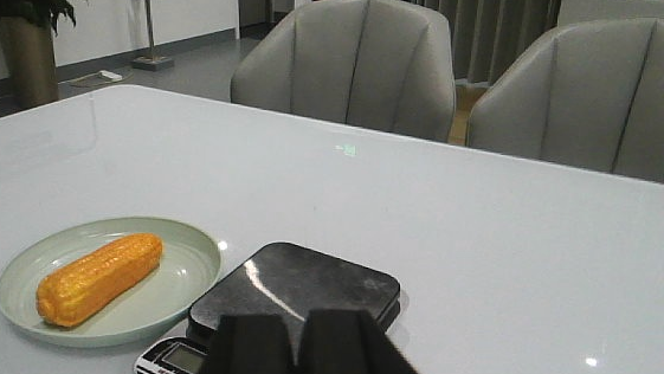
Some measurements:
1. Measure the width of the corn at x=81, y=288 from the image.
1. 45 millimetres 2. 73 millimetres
1
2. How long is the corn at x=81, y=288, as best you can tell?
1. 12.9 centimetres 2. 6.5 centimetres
1
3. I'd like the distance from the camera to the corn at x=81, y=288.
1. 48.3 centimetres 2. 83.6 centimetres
1
